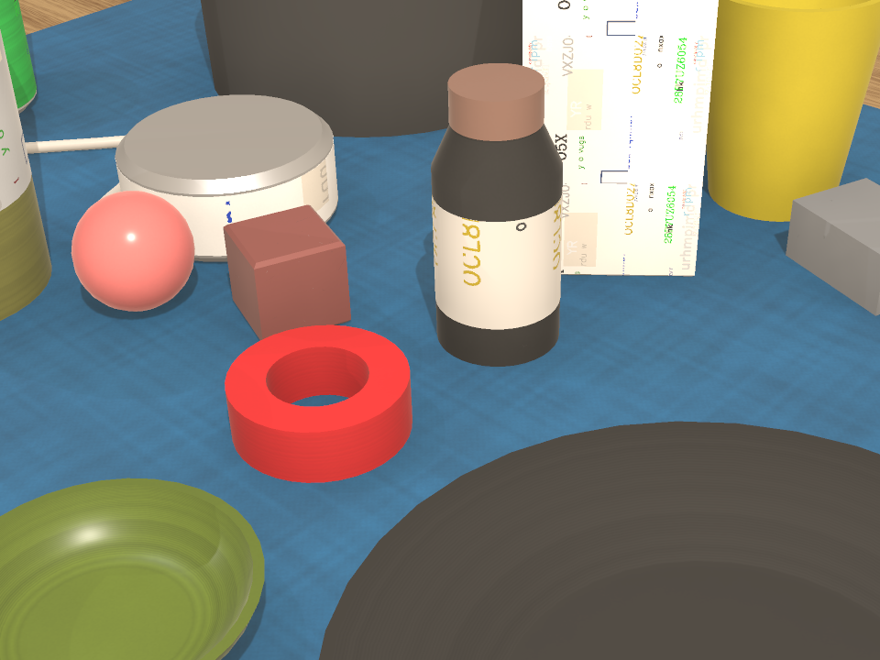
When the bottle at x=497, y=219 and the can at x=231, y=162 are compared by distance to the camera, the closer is the bottle.
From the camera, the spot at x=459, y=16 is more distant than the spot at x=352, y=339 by 148 mm.
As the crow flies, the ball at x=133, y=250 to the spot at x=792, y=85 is 242 mm.
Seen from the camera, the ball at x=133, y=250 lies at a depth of 459 mm.
